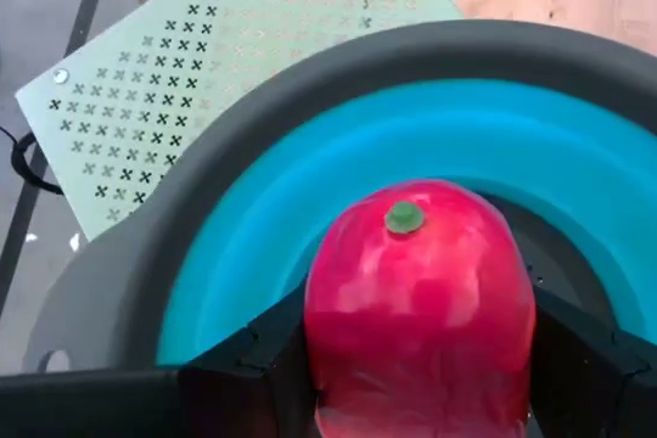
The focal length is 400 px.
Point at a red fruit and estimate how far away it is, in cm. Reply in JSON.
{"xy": [419, 305], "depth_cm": 7.0}
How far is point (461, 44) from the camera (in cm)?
11.4
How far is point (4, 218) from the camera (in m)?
1.375
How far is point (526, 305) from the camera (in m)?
0.077
